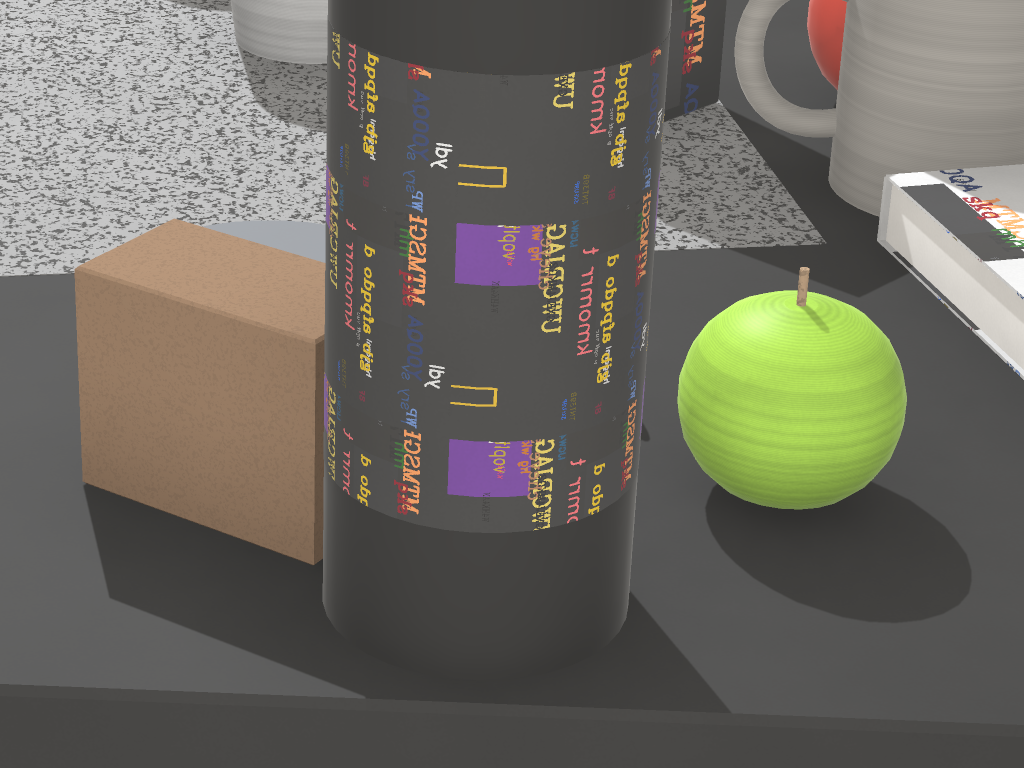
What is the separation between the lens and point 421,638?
0.592 m

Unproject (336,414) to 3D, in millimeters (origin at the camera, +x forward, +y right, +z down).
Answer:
(587, -41, 7)

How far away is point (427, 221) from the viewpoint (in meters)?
0.545

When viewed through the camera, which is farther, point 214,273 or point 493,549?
point 214,273

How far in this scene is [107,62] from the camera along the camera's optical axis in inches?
38.05

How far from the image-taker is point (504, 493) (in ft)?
1.877

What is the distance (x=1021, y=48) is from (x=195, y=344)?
12.98 inches

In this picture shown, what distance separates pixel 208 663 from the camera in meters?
0.596

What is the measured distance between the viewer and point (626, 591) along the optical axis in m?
0.616

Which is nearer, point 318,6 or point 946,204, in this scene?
point 946,204

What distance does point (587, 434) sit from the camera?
0.574 metres

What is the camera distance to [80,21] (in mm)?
1008

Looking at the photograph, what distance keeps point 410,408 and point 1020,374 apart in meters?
0.255

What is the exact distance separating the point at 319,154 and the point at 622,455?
330mm

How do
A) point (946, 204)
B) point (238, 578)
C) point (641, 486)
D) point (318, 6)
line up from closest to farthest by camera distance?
point (238, 578), point (641, 486), point (946, 204), point (318, 6)

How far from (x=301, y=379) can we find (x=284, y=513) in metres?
0.039

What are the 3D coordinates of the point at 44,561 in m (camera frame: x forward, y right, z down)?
(0.635, -0.117, 0.045)
